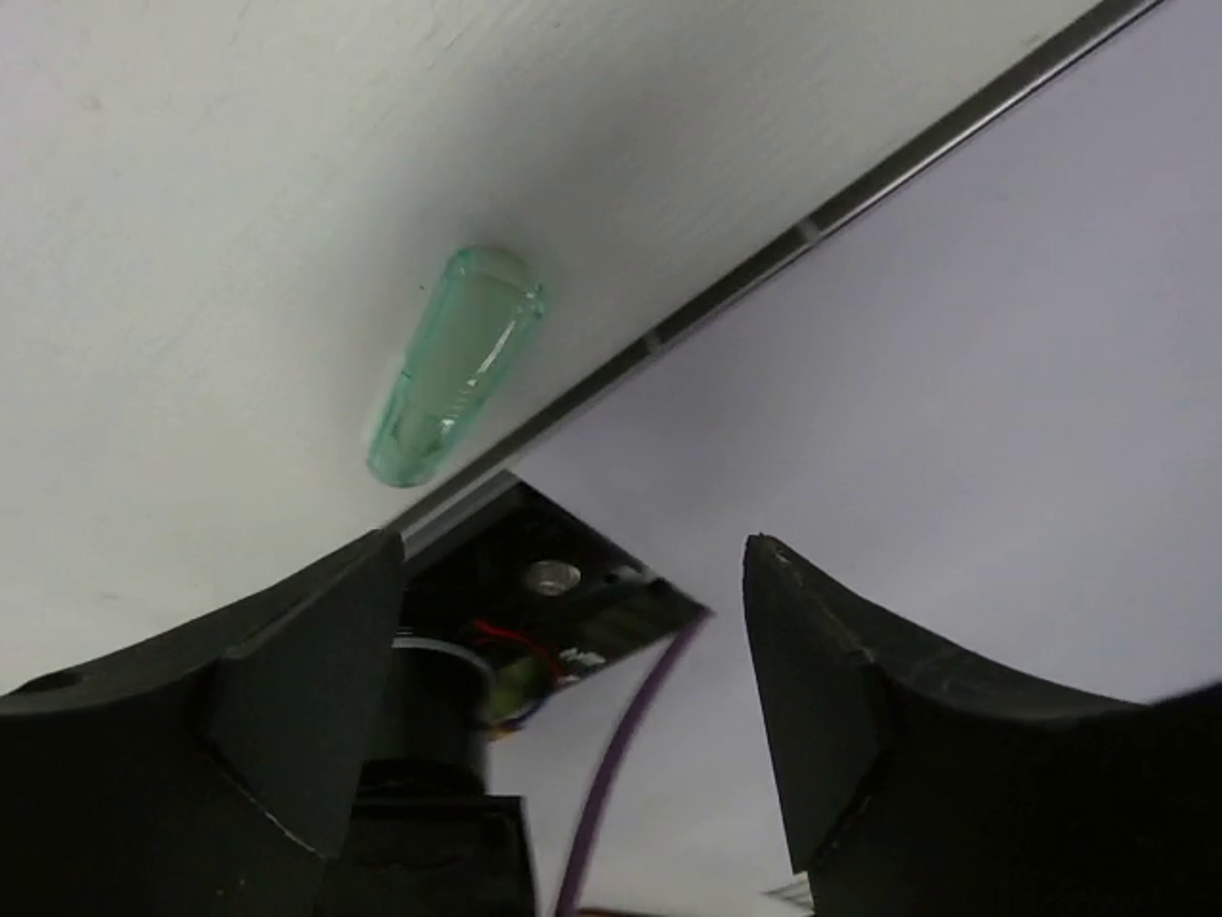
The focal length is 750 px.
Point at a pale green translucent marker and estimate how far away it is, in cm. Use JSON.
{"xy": [455, 365], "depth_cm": 20.6}
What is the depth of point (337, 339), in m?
0.209
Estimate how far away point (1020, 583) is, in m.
0.331
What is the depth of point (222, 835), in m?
0.081
